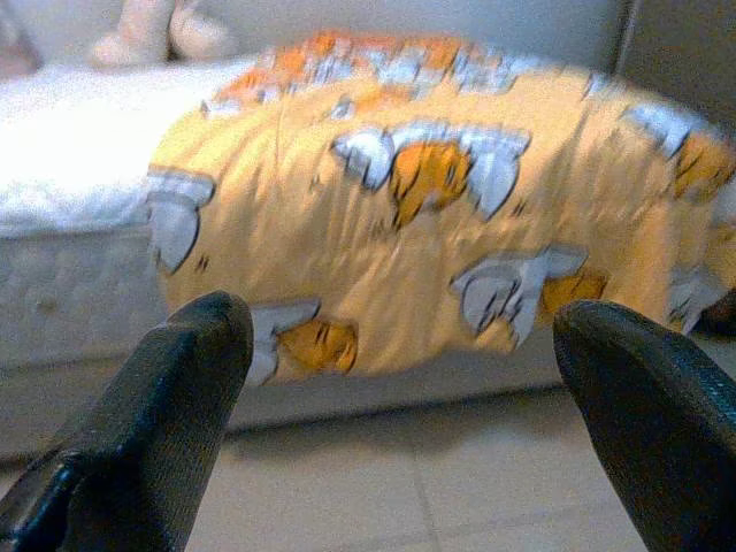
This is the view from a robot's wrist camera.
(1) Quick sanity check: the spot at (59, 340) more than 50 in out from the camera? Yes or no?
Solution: no
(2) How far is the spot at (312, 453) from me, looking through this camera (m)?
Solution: 0.86 m
